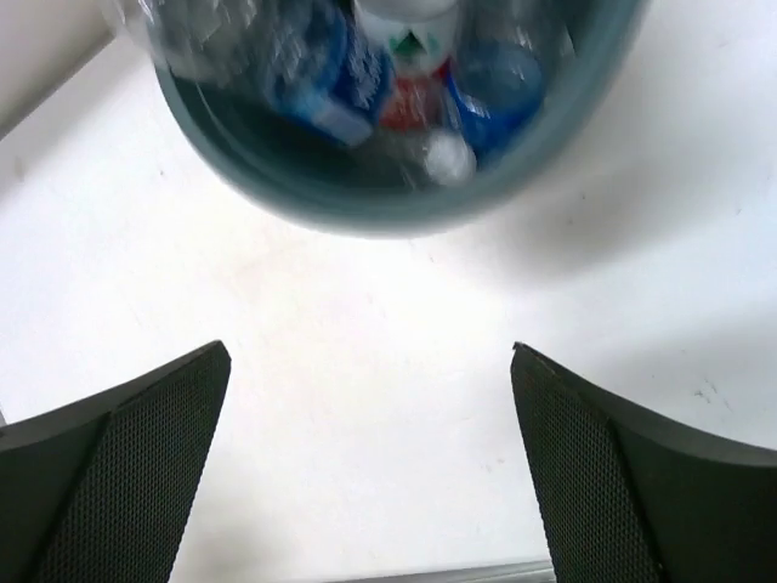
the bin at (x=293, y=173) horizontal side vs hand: left
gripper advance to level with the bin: 11.9 centimetres
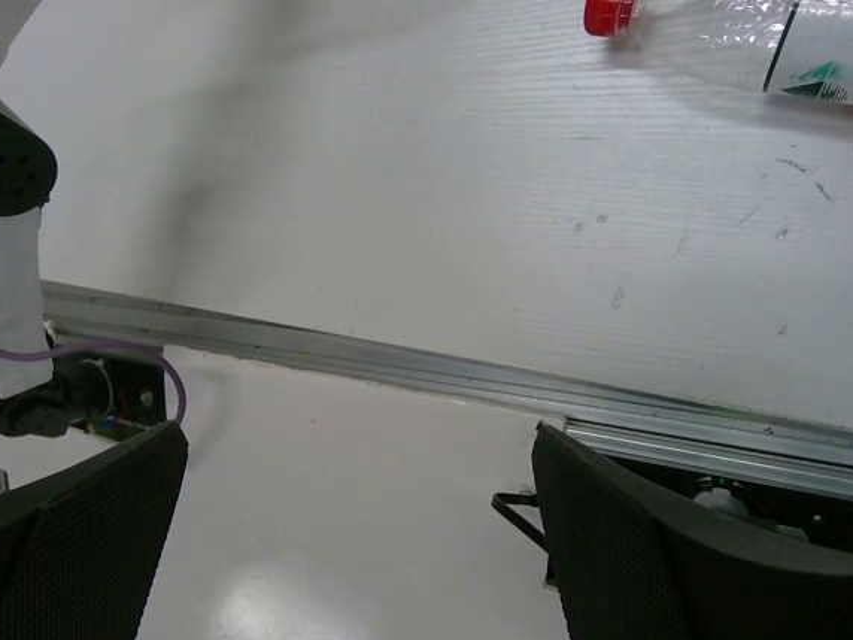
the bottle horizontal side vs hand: right
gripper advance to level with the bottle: 20.9 centimetres
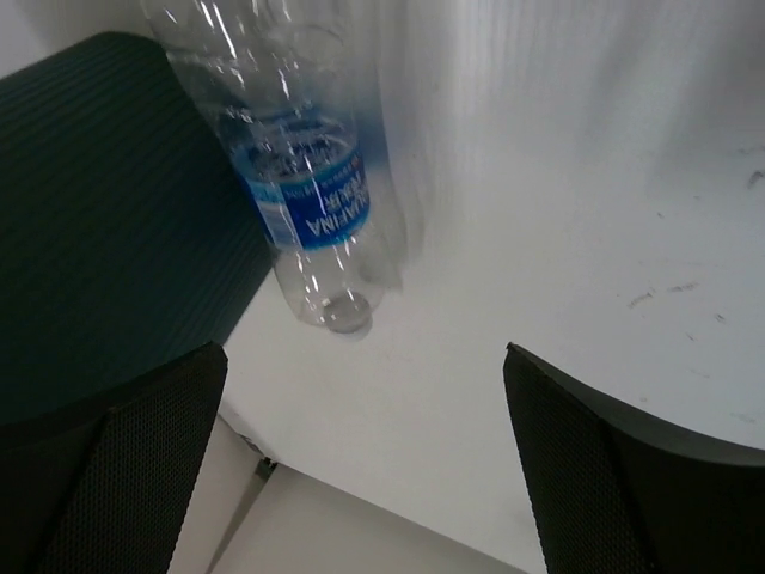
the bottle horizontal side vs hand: left
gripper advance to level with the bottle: 14.4 centimetres
